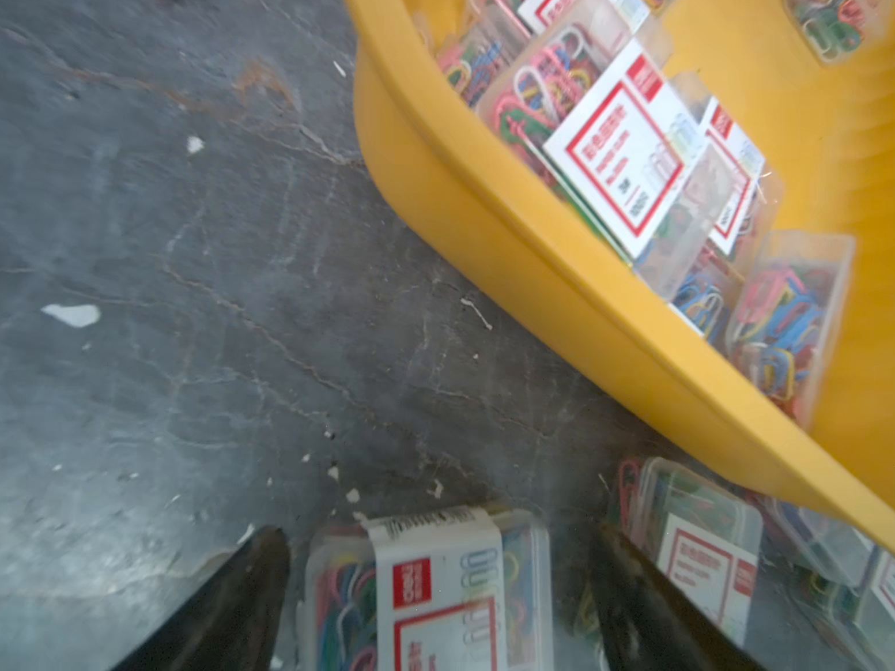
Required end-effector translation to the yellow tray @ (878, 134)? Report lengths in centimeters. 22.9 cm right, 8.1 cm up, 16.2 cm forward
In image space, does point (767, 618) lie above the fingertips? no
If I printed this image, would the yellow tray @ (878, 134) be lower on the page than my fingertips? no
